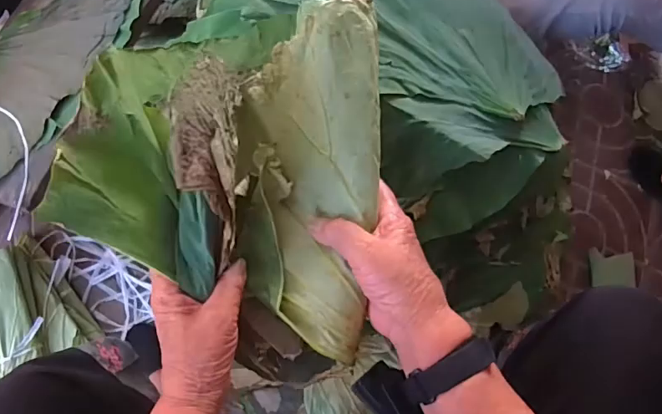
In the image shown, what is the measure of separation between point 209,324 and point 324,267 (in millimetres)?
102

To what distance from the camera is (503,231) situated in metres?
0.731

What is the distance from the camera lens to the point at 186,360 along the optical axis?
1.117 feet

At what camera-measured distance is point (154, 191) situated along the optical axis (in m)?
0.366

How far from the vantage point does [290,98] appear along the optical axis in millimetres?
421

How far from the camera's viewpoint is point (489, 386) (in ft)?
1.085

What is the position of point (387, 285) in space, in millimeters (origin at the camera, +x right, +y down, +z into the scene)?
(41, 55, 363)

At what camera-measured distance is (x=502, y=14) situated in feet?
2.218

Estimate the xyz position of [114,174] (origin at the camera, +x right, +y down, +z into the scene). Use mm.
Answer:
(-153, -25, 343)

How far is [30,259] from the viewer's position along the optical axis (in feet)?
2.796

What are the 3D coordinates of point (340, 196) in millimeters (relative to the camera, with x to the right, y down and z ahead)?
(7, -8, 405)

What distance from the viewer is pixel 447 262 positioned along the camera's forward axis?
72.1 centimetres

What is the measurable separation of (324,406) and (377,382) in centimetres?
43.9

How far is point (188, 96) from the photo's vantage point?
0.348 meters

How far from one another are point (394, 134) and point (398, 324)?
231mm
